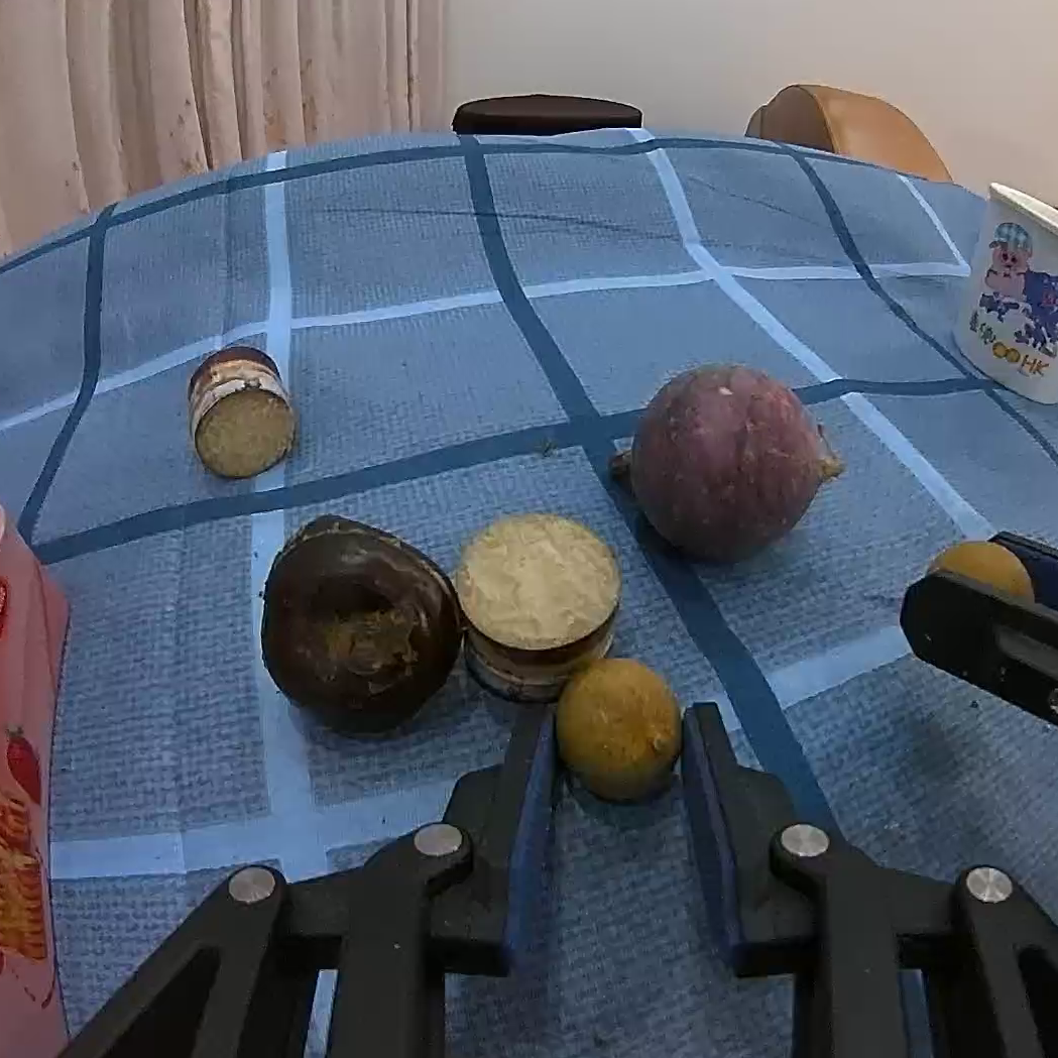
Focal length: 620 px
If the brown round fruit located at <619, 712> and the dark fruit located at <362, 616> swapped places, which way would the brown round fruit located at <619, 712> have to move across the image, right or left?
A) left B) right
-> A
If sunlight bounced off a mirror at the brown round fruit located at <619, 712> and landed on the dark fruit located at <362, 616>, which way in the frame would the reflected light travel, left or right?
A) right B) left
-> B
